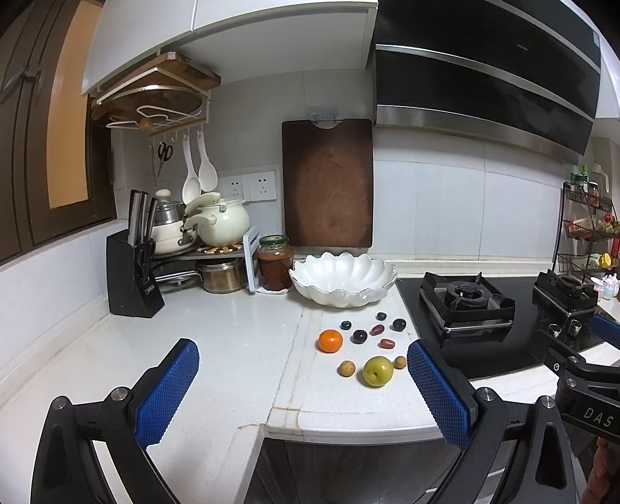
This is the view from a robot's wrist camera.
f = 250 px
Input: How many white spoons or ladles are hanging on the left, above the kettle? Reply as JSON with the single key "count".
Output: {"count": 2}
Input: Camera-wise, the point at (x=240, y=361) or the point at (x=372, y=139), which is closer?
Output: The nearer one is the point at (x=240, y=361).
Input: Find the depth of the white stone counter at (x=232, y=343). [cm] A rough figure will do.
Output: The depth is 47 centimeters.
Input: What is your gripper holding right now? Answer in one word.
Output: Nothing
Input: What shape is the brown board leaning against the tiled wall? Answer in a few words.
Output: An upright rectangle
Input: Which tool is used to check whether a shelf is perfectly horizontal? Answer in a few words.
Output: A spirit level
